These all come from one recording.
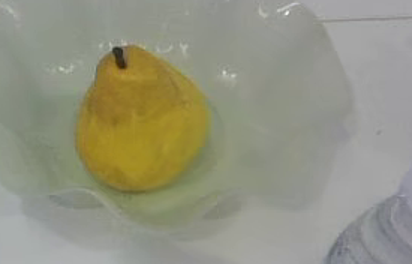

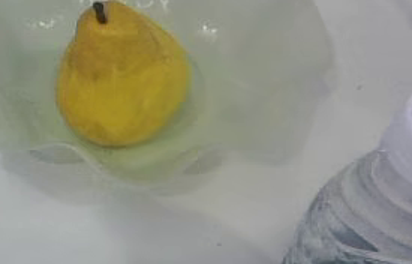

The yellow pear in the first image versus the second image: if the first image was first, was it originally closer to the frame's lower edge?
yes
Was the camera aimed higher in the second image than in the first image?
no
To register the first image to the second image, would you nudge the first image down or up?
up
